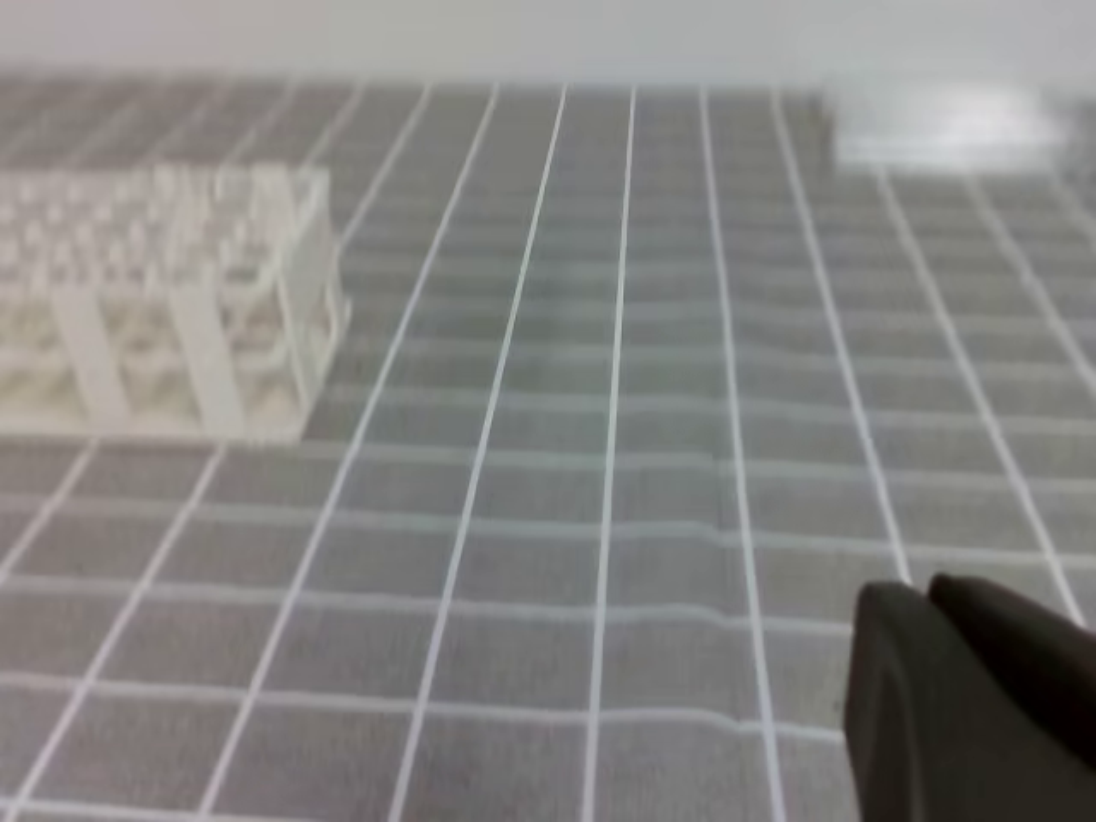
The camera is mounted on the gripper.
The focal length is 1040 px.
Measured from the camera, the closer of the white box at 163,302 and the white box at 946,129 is the white box at 163,302.
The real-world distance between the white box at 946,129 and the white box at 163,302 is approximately 503 millimetres.
